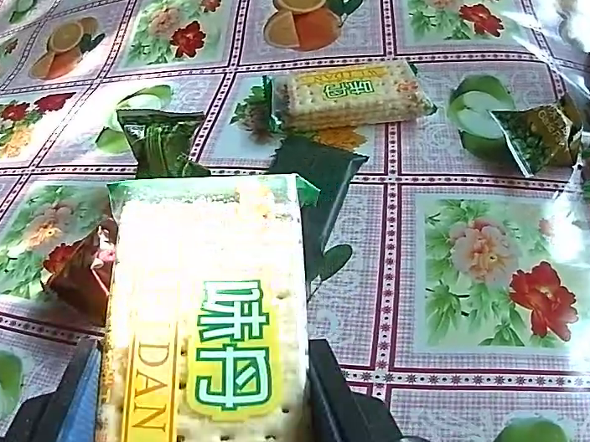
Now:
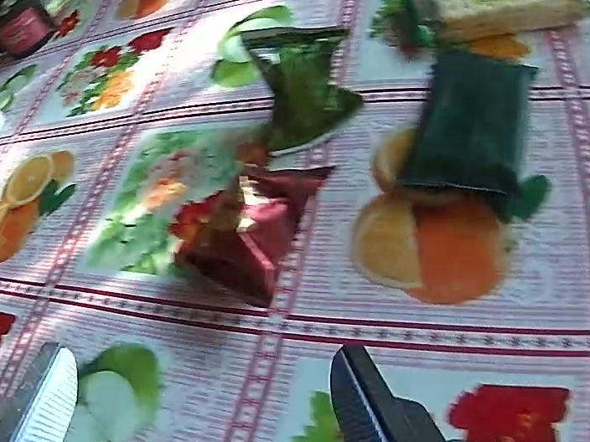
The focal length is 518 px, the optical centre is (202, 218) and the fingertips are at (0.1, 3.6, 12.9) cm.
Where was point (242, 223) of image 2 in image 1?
[94, 262]
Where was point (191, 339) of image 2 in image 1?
[49, 351]
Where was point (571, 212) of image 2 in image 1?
[366, 274]
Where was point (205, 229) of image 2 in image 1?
[68, 265]
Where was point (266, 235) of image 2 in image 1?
[111, 273]
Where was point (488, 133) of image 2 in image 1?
[304, 209]
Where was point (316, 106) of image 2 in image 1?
[170, 176]
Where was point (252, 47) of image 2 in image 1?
[126, 123]
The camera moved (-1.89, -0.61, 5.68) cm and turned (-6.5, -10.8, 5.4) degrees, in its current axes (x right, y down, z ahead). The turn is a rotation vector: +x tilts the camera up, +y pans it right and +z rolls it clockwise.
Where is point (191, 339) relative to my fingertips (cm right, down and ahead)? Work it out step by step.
Match in image 1: (49, 351)
Lens distortion: too large to triangulate
Depth ≈ 20.1 cm
Right of the camera = (x - centre x) * depth / focal length = (191 - 202) * 20.1 / 518 = -0.4 cm
Down from the camera = (y - centre y) * depth / focal length = (339 - 218) * 20.1 / 518 = 4.7 cm
From the fingertips = (right, down, depth) - fingertips = (-0.4, 4.7, 20.1) - (0.1, 3.6, 12.9) = (-0.5, 1.1, 7.2) cm
Between the fingers? no
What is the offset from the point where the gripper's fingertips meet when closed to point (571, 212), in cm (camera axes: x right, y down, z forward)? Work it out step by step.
Match in image 1: (366, 274)
Lens distortion: too large to triangulate
Depth ≈ 15.9 cm
Right of the camera ≈ 13.9 cm
Down from the camera ≈ -0.2 cm
From the fingertips = (right, down, depth) - fingertips = (13.9, -0.2, 15.9) - (0.1, 3.6, 12.9) = (13.8, -3.8, 3.0) cm
Between the fingers? no
